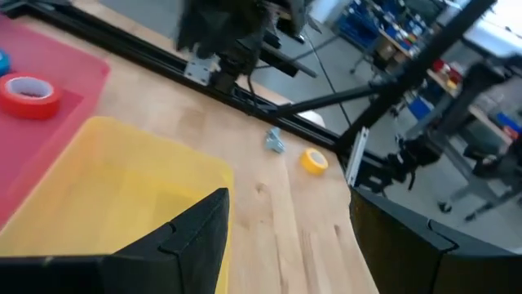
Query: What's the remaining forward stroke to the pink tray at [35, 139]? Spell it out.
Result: twenty centimetres
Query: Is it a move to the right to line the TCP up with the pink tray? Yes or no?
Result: no
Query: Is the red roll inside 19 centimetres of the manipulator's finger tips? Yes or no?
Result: no
